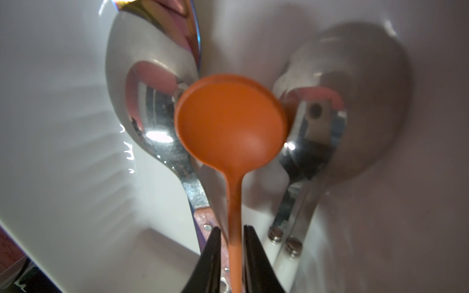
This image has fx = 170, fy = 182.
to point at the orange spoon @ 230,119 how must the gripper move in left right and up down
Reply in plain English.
Move 1 mm left and 67 mm up.
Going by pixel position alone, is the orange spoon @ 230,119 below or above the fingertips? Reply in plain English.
In the photo, the orange spoon @ 230,119 is above the fingertips.
